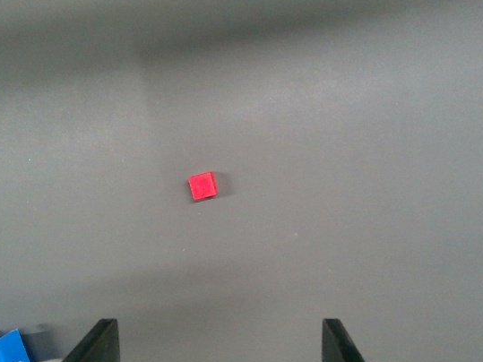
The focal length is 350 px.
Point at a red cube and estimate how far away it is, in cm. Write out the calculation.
Position in the image: (202, 183)
Edges: (191, 188), (215, 183)
Size in pixels = √((215 − 191)² + (188 − 183)²) = 25 px
True size ≈ 3.8 cm
Depth = focal length × true size ÷ size in pixels = 350 × 3.8 ÷ 25 = 53.2 cm
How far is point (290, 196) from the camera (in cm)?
57.1
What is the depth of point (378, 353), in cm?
61.1
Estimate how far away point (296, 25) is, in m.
0.532
